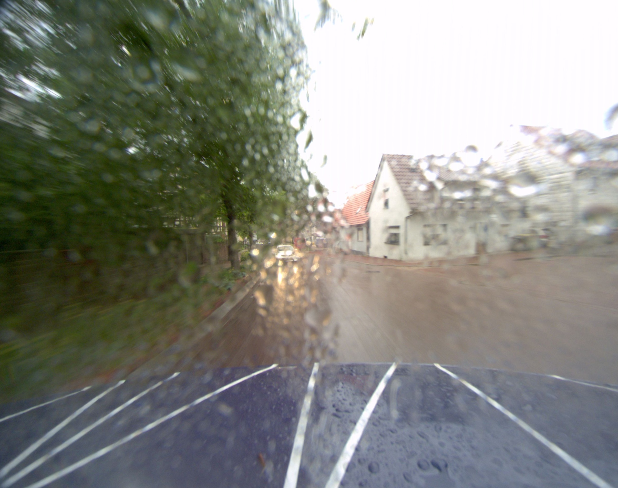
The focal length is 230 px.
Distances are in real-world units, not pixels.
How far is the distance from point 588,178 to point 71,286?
2888cm

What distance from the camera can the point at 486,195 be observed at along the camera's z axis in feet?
46.3

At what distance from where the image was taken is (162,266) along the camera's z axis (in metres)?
10.4

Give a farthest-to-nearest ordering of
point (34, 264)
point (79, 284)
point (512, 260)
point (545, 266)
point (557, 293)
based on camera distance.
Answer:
point (512, 260) > point (545, 266) > point (79, 284) > point (557, 293) > point (34, 264)

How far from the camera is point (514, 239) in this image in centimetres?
1436

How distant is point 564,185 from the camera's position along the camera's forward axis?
16.0m

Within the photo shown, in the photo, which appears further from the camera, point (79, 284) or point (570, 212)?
point (570, 212)

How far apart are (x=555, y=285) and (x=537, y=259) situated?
283 inches

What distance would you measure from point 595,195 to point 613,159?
12.8 feet

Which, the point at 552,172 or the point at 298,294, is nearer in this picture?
the point at 298,294

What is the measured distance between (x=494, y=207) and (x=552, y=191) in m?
9.57

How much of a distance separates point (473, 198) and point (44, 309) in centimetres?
1862

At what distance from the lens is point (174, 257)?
11520mm

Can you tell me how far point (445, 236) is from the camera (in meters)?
14.1

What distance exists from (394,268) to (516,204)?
9378 millimetres

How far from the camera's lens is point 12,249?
7240 mm

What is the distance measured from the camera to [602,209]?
1611 centimetres

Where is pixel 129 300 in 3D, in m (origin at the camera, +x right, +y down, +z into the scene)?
(-5.60, 1.77, 7.51)

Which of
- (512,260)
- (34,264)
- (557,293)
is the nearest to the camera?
(34,264)

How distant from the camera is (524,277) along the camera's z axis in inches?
333

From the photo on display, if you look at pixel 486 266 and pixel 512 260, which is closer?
pixel 486 266

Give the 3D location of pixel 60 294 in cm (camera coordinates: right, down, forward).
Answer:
(-618, 126, 607)

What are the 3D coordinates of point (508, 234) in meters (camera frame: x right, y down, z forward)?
(13.14, -0.61, 14.79)
